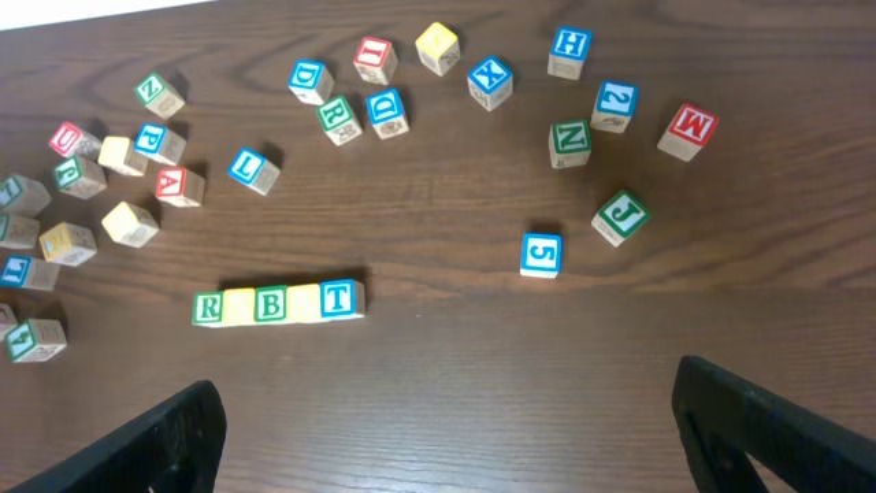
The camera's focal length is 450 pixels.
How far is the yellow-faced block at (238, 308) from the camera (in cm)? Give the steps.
Real size ≈ 3.1 cm
Endpoints: (238, 289), (238, 325)
Apparent size = 325 − 289 = 36 px
Distance = focal length × real size ÷ apparent size = 450 × 3.1 ÷ 36 = 38.8 cm
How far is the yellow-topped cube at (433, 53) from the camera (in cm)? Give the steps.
Real size ≈ 3.9 cm
Endpoints: (423, 64), (453, 34)
Apparent size = √((453 − 423)² + (64 − 34)²) = 42 px
Distance = focal length × real size ÷ apparent size = 450 × 3.9 ÷ 42 = 41.8 cm
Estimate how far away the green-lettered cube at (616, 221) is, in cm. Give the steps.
Real size ≈ 3.7 cm
Endpoints: (603, 235), (637, 201)
Apparent size = √((637 − 603)² + (235 − 201)²) = 48 px
Distance = focal length × real size ÷ apparent size = 450 × 3.7 ÷ 48 = 34.7 cm
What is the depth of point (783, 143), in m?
0.375
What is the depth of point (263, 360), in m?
0.406
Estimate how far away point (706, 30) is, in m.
0.408
